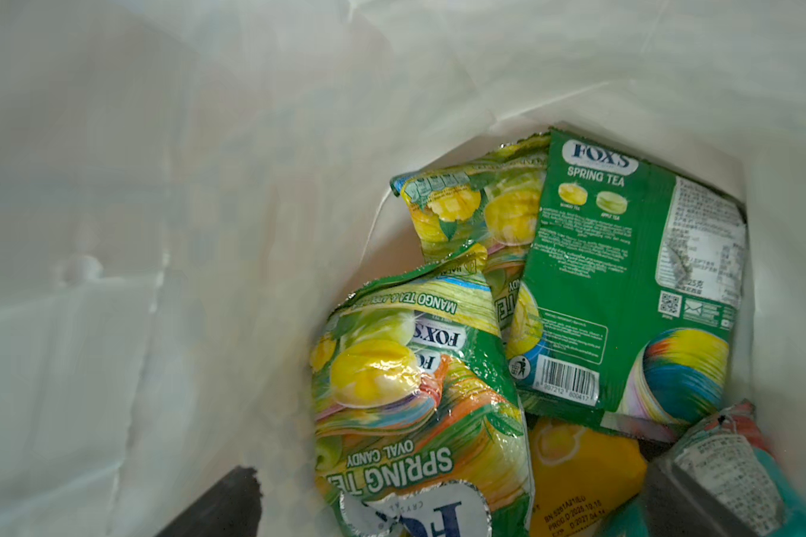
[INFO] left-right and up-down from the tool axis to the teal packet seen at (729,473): Right 12.5 cm, then down 7.2 cm.
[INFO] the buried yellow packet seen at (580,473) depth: 21.9 cm.
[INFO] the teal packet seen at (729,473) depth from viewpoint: 17.5 cm.
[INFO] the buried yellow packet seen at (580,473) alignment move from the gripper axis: Right 7.4 cm, then down 11.2 cm.
